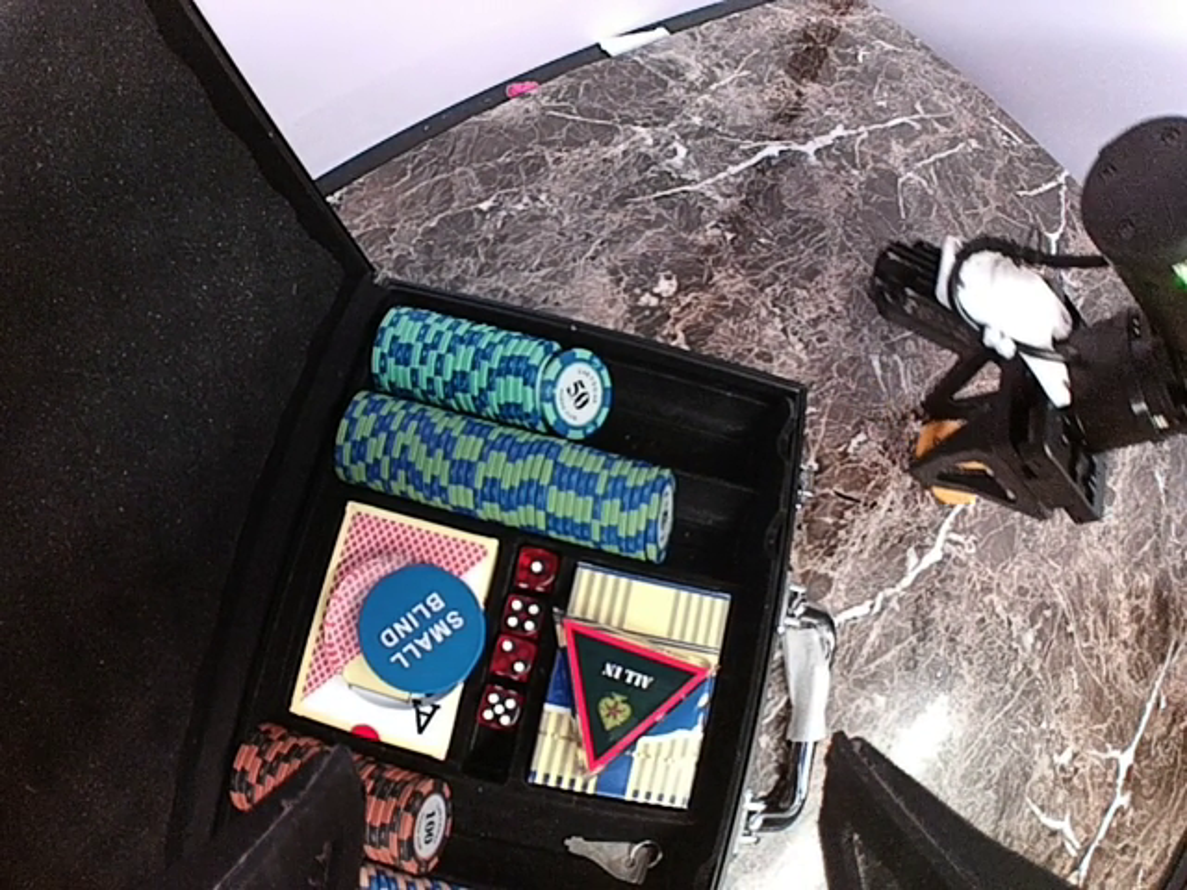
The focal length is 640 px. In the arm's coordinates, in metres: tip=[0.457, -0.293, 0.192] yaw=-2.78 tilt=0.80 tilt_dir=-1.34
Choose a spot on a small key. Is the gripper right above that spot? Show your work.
Small key: pixel (627, 861)
Spot straight below the gripper: (542, 727)
Gap right in the picture: about 0.036 m
Gap up in the picture: about -0.062 m
Picture right, in the arm's axes = (cos(yaw), sin(yaw)) = (cos(-2.78), sin(-2.78)) = (-0.935, -0.354)
Picture up, in the arm's axes = (-sin(yaw), cos(yaw)) = (0.354, -0.935)
Move = gap right * picture right + gap up * picture up = 0.036 * (-0.935, -0.354) + (-0.062) * (0.354, -0.935) = (-0.056, 0.045) m
New position = tip + move = (0.457, -0.293) + (-0.056, 0.045) = (0.401, -0.248) m
Distance to move = sqrt((-0.056)^2 + 0.045^2) = 0.072 m
Lined up (within 0.02 m)? 0.072 >= 0.02, so no
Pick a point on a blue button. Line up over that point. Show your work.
Blue button: pixel (421, 622)
Spot straight below the gripper: (542, 727)
Gap right in the picture: about -0.046 m
Gap up in the picture: about 0.040 m
Picture right, in the arm's axes = (cos(yaw), sin(yaw)) = (cos(-2.78), sin(-2.78)) = (-0.935, -0.354)
Picture up, in the arm's axes = (-sin(yaw), cos(yaw)) = (0.354, -0.935)
Move = gap right * picture right + gap up * picture up = -0.046 * (-0.935, -0.354) + 0.040 * (0.354, -0.935) = (0.057, -0.021) m
New position = tip + move = (0.457, -0.293) + (0.057, -0.021) = (0.514, -0.314) m
Distance to move = sqrt(0.057^2 + (-0.021)^2) = 0.061 m
Lined up before the move (within 0.02 m)? 0.061 >= 0.02, so no
